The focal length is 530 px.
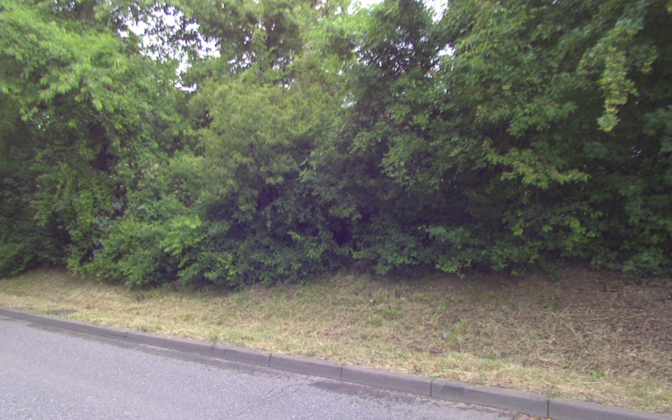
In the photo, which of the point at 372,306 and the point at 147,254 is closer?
the point at 372,306

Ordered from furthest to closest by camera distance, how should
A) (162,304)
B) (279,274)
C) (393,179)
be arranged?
(162,304), (279,274), (393,179)

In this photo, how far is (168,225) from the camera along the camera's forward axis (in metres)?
10.9

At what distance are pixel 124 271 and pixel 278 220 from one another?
435 cm

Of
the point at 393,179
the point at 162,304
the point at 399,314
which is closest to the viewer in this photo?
the point at 399,314

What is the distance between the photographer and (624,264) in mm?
7085

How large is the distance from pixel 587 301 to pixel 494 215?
5.26 feet

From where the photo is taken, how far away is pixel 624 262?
23.3 feet

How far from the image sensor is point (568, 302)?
689cm

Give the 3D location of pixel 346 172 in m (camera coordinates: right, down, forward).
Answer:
(0.14, -0.60, 8.92)

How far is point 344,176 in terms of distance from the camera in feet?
28.6

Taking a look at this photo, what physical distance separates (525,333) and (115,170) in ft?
33.0

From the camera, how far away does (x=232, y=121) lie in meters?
8.51

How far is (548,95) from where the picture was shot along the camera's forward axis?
6.18m

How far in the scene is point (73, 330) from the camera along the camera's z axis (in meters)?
8.68

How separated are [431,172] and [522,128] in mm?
1673

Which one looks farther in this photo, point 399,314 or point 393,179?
point 393,179

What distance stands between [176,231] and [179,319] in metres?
2.04

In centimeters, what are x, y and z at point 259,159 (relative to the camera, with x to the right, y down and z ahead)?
(-129, -82, 878)

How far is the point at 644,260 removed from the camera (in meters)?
7.02

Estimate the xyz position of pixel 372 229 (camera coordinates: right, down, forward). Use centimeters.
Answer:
(57, 32, 887)

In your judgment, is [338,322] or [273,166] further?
[273,166]

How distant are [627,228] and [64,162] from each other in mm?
11906
